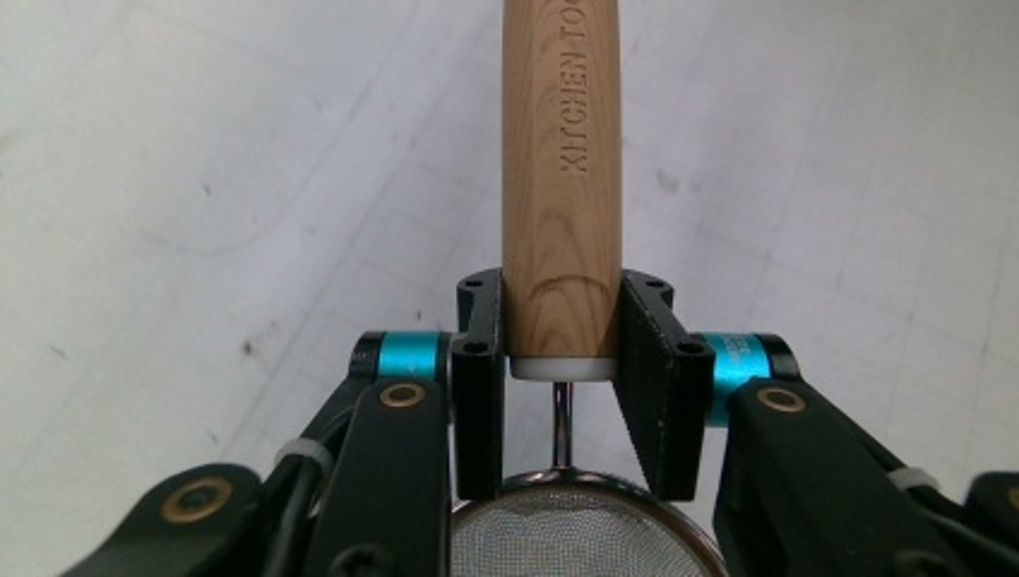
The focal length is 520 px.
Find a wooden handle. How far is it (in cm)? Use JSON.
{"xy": [561, 32], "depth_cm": 8.3}
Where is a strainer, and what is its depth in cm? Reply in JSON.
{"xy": [570, 522], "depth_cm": 8.9}
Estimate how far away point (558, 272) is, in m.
0.080
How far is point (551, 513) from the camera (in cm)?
9.0
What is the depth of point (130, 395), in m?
0.154
